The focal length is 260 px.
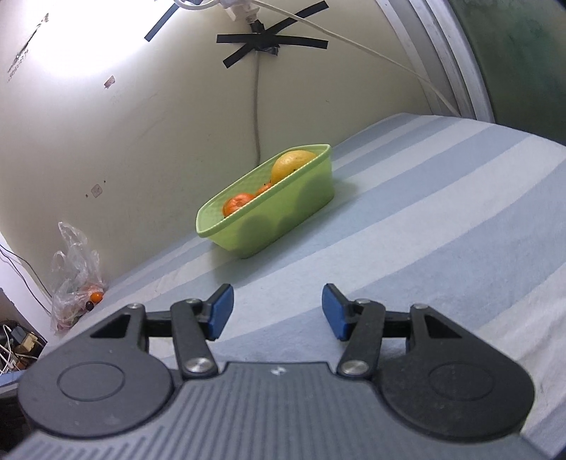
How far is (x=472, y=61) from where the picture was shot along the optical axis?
25.1cm

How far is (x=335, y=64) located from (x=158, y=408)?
21.20 inches

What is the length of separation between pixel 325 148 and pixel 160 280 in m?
0.319

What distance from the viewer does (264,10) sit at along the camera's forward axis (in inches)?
14.73

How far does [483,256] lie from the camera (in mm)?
113

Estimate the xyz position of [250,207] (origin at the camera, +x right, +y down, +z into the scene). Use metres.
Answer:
(-0.025, -0.018, 0.245)

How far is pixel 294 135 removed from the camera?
489 mm

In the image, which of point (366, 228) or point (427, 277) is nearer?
point (427, 277)

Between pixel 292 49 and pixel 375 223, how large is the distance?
1.303 feet

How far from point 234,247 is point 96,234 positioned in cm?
53.2

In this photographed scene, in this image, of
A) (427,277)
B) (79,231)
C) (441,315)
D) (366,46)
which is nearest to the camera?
(441,315)

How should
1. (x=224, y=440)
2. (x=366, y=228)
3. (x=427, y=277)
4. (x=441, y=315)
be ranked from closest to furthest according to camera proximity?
(x=224, y=440), (x=441, y=315), (x=427, y=277), (x=366, y=228)

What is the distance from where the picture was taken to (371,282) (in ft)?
0.506

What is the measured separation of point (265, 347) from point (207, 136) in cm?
43.8

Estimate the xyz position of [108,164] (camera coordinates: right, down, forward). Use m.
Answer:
(-0.385, -0.144, 0.501)

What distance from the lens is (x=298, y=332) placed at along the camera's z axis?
6.08 inches

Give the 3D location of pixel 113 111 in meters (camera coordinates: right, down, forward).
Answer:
(-0.356, -0.250, 0.449)

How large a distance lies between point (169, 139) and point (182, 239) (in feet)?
0.716

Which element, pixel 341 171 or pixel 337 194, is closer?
pixel 337 194

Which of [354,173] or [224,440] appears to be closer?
[224,440]

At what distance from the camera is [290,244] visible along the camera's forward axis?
0.252 meters

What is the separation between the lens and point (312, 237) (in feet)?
0.791

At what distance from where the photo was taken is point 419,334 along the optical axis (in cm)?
6.5
